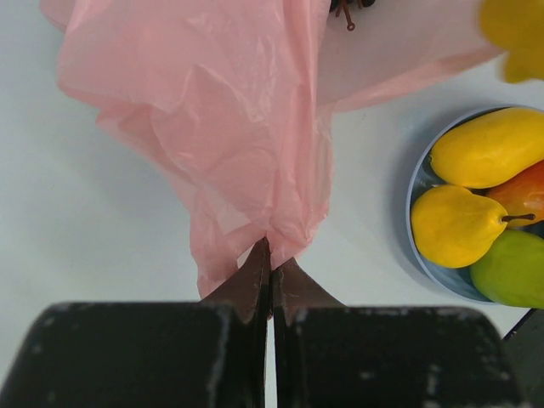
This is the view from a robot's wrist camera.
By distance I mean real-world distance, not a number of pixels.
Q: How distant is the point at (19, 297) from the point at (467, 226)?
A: Best guess: 419 mm.
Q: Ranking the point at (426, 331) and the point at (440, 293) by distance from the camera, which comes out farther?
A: The point at (440, 293) is the farther one.
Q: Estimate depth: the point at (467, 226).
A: 271 mm from the camera.
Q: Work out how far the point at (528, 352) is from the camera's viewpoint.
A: The depth is 370 mm.
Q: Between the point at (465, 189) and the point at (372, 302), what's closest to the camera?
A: The point at (465, 189) is in front.
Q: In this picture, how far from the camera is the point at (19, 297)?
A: That's 323 mm.
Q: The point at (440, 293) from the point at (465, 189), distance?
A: Close to 125 mm.
